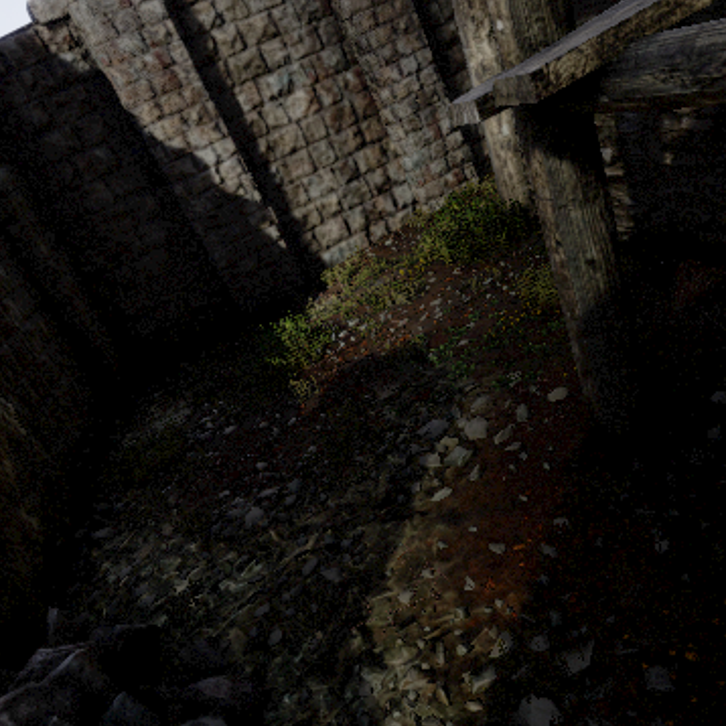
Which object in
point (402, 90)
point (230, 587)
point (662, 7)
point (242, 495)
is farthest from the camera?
point (402, 90)

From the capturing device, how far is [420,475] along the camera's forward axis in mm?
5384

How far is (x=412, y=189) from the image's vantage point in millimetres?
12895

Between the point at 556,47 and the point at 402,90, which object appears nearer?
the point at 556,47

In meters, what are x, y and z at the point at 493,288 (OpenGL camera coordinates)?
(1.63, 0.94, -8.12)

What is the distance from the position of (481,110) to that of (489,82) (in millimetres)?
375

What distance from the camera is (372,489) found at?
18.1ft

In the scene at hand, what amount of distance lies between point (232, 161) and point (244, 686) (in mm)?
8843

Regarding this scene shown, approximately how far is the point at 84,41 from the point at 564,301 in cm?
920

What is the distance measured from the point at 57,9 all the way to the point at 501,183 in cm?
727

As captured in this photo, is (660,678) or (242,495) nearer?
(660,678)

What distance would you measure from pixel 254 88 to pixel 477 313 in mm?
6419

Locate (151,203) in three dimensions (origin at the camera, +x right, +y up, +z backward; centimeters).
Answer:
(-363, 274, -1084)

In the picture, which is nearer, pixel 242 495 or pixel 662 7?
pixel 662 7

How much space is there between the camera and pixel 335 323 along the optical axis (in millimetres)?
9629

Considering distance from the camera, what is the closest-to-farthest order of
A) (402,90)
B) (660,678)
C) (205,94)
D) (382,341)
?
(660,678) → (382,341) → (205,94) → (402,90)

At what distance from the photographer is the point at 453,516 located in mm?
4795

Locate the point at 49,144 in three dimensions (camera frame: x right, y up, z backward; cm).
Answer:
(-499, 348, -997)

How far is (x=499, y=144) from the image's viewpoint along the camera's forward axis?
897cm

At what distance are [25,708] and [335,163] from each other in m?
10.3

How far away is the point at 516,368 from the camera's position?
245 inches

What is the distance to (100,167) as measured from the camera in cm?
1036

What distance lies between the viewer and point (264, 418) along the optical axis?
25.3 feet
